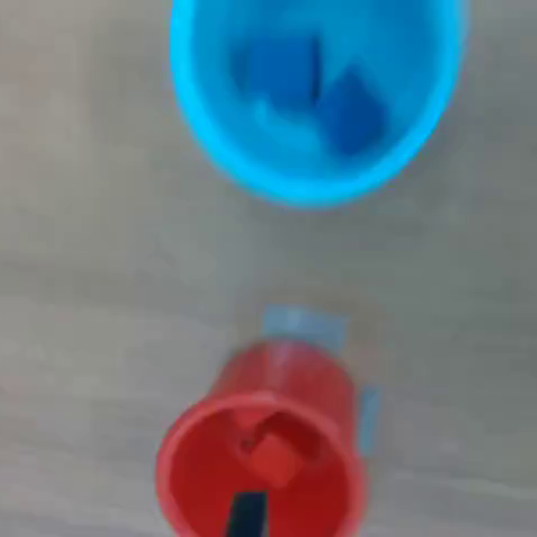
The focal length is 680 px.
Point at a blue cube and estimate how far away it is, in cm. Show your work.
Location: (349, 112)
Opposite edges: (323, 134), (374, 96)
Span in pixels = √((374 − 323)² + (134 − 96)²) = 64 px
Physical span ≈ 2.8 cm
Depth = focal length × physical span / span in pixels = 680 × 2.8 / 64 = 29.7 cm
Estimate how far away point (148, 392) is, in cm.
38.3
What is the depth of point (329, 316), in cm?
35.5
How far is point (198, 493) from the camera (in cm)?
34.3
